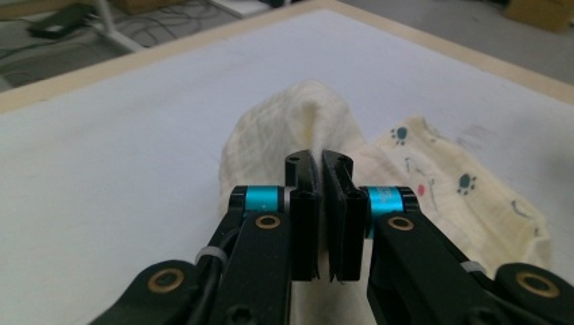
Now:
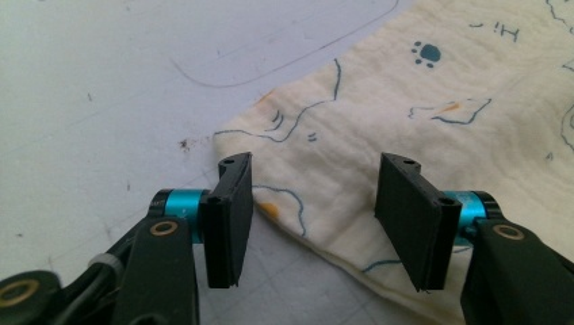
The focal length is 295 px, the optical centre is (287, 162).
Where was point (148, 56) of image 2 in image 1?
out of view
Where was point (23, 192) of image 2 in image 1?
out of view
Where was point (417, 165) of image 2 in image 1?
on the gripper
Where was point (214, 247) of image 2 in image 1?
on the gripper
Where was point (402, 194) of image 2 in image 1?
on the gripper
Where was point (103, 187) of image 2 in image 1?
out of view
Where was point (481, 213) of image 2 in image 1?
on the gripper
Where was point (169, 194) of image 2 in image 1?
on the gripper
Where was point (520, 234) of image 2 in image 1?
on the gripper
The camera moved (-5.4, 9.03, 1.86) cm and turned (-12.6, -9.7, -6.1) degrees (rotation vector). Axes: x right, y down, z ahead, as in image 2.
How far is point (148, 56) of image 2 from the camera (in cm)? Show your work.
Match in image 1: out of view, so can't triangulate
Depth by eye ≈ 15.4 cm
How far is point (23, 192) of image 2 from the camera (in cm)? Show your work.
Match in image 1: out of view, so can't triangulate
Depth by eye ≈ 11.5 cm
